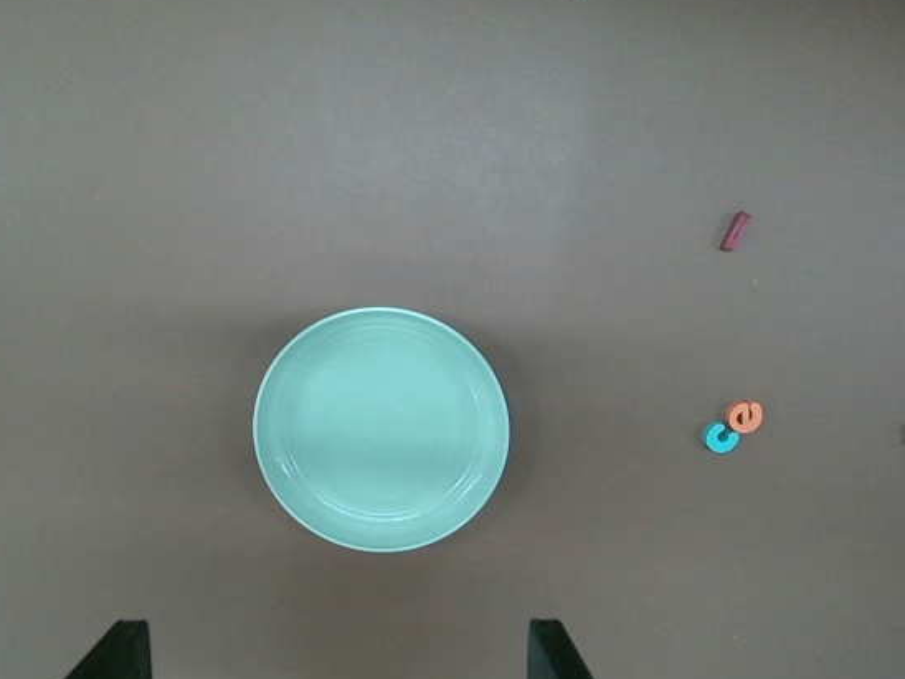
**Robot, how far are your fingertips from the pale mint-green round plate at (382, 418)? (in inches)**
13.8 inches.

